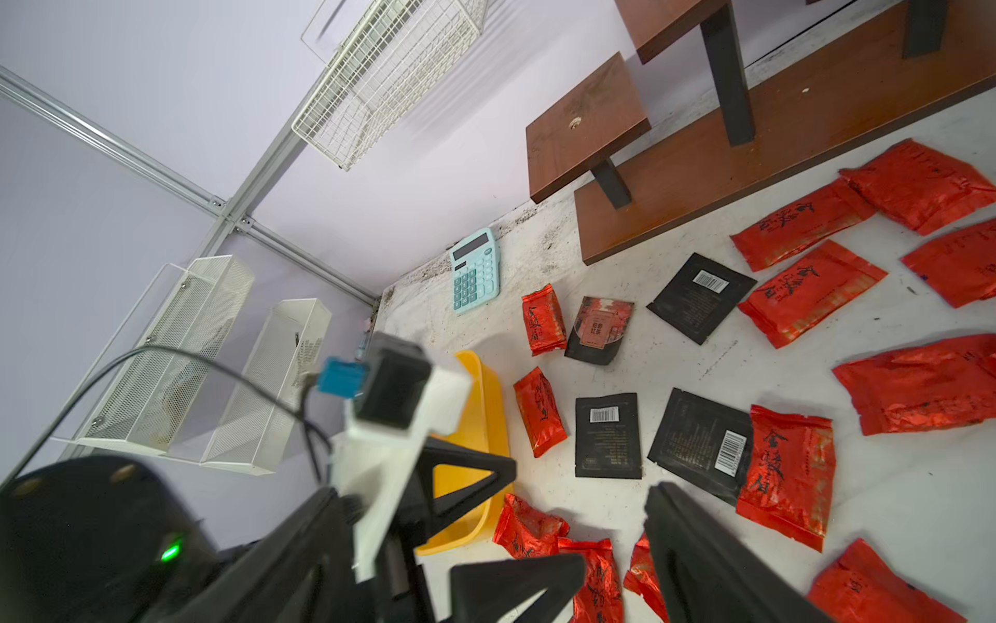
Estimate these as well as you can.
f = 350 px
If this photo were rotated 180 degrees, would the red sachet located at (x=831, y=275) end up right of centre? no
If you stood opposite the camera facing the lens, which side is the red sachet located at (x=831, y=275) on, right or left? left
